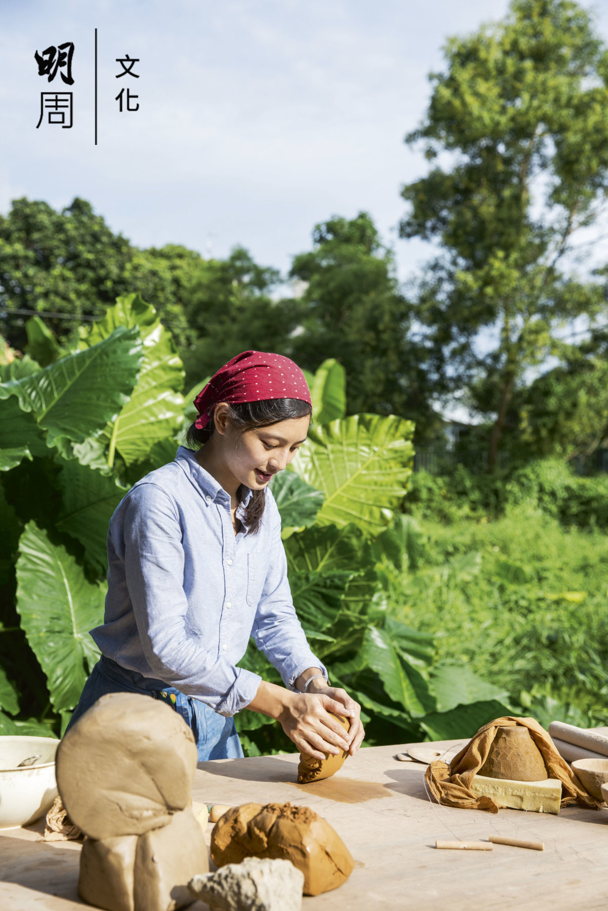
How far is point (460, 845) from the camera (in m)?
1.066
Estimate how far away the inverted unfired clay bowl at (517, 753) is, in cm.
126.3
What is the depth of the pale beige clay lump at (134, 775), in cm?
89.5
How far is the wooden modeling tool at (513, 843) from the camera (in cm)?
108.4
